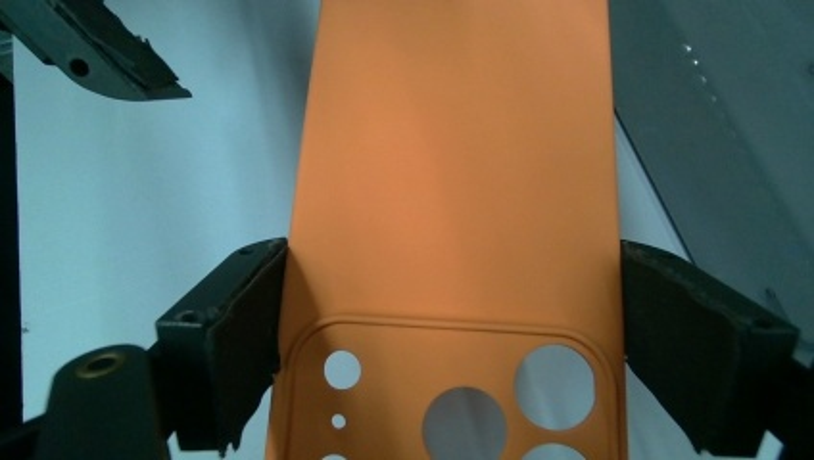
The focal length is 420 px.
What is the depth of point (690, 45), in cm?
17.1
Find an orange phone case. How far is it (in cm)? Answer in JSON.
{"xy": [454, 269], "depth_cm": 8.0}
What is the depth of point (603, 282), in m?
0.079
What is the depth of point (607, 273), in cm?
7.9
